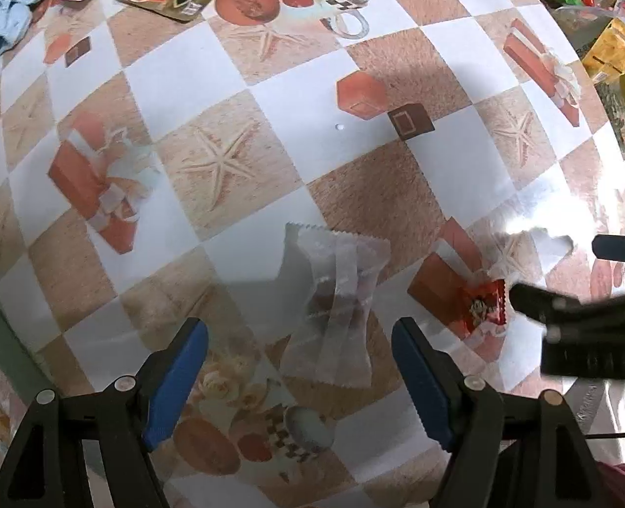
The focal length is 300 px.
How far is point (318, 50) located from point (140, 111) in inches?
4.41

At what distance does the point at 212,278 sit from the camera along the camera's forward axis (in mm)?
153

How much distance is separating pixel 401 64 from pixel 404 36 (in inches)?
1.00

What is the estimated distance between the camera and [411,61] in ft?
0.504

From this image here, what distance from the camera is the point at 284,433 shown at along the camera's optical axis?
163 mm

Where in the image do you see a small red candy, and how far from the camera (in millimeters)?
[482, 306], 162 millimeters

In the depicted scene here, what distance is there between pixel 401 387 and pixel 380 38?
8.57 inches

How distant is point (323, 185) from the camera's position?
154 millimetres

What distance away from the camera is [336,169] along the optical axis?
154 mm

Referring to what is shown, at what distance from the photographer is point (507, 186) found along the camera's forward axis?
6.43 inches

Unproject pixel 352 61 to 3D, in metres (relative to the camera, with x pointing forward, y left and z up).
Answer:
(0.151, -0.025, 0.113)

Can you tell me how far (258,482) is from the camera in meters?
0.164

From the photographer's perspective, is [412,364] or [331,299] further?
[331,299]

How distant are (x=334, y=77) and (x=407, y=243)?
0.103 metres

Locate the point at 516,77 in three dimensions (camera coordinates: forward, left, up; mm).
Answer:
(160, -158, 131)

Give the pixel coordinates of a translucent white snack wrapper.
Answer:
(336, 306)

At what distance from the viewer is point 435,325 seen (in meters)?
0.166

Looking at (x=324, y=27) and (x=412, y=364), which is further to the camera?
(x=324, y=27)
